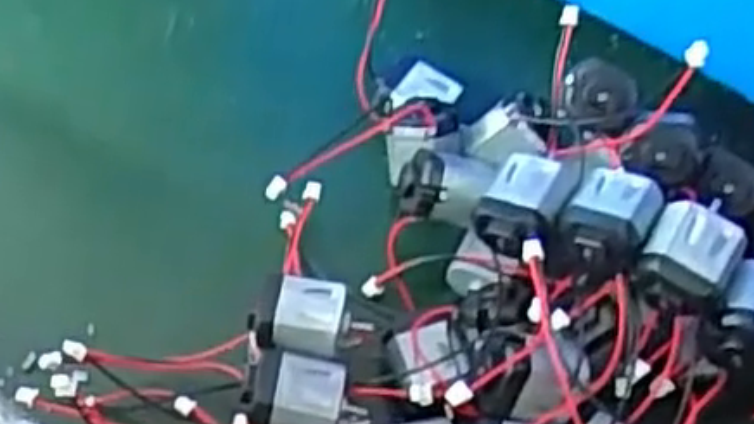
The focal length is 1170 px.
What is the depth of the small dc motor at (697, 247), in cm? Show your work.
Opposite edges: (715, 208), (668, 301)
Actual size ≈ 2.4 cm
Apparent size = √((715 - 668)² + (301 - 208)²) = 104 px
Depth = focal length × actual size / apparent size = 1170 × 2.4 / 104 = 27.0 cm
